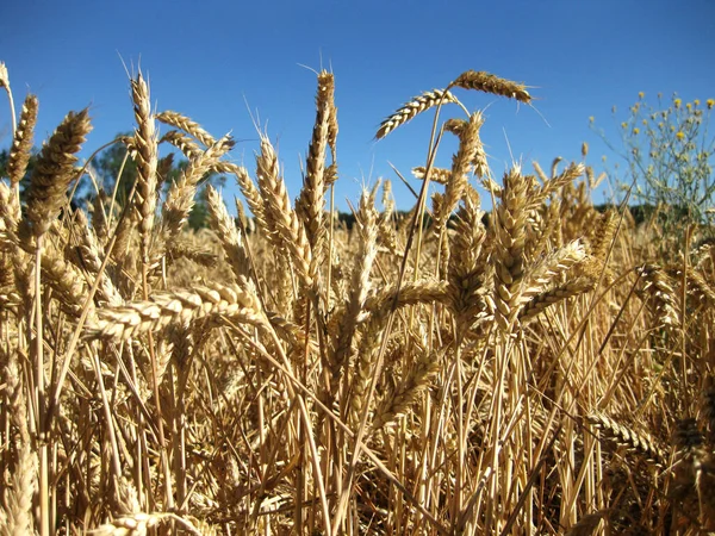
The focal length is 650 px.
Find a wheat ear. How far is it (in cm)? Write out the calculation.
Pixel: (145, 161)
Edges: (141, 75), (148, 261)
Apparent span = √((148 - 141)² + (261 - 75)²) = 186 px
Real span ≈ 9.0 cm
Distance = focal length × real span / apparent span = 650 × 9.0 / 186 = 31.5 cm
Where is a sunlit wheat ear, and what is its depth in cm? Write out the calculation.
Pixel: (356, 287)
Edges: (335, 392), (371, 199)
Apparent span = √((371 - 335)² + (392 - 199)²) = 196 px
Real span ≈ 9.0 cm
Distance = focal length × real span / apparent span = 650 × 9.0 / 196 = 29.8 cm
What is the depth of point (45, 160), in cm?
28.1
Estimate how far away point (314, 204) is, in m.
0.31
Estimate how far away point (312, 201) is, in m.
0.31
